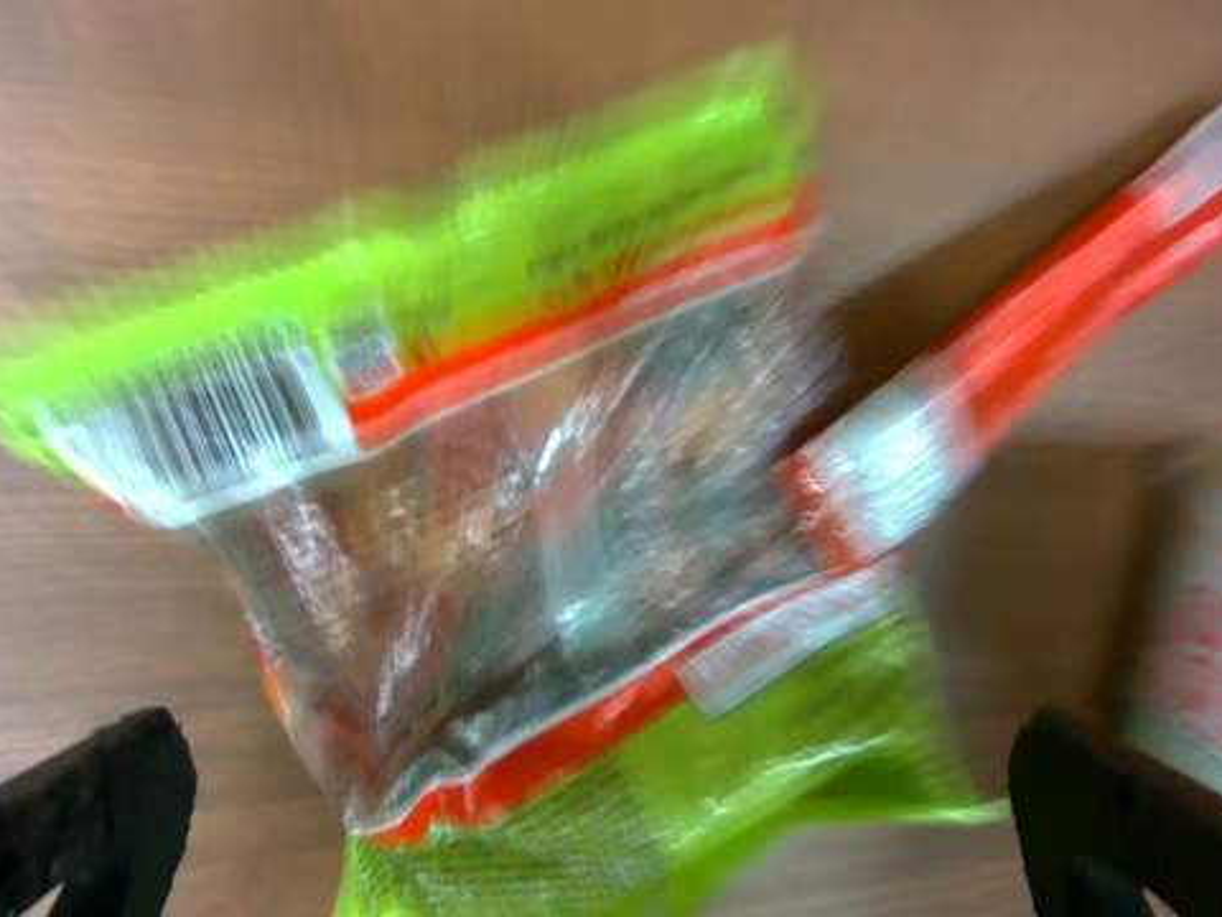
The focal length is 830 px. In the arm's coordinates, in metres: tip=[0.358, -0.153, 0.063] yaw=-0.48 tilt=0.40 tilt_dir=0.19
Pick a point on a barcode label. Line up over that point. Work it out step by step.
Barcode label: at (222, 429)
Spot straight below the gripper: (493, 571)
Gap right in the image ≈ -0.043 m
Gap up in the image ≈ 0.032 m
Image right, in the arm's axes = (cos(yaw), sin(yaw)) = (cos(-0.48), sin(-0.48)) = (0.887, -0.462)
Image up, in the arm's axes = (-sin(yaw), cos(yaw)) = (0.462, 0.887)
Move = gap right × image right + gap up × image up = -0.043 × (0.887, -0.462) + 0.032 × (0.462, 0.887) = (-0.023, 0.048) m
Goal = tip + move = (0.358, -0.153) + (-0.023, 0.048) = (0.335, -0.105) m
Distance to move = √((-0.023)² + 0.048²) = 0.053 m
Lined up before the move (within 0.02 m)? 0.053 ≥ 0.02, so no
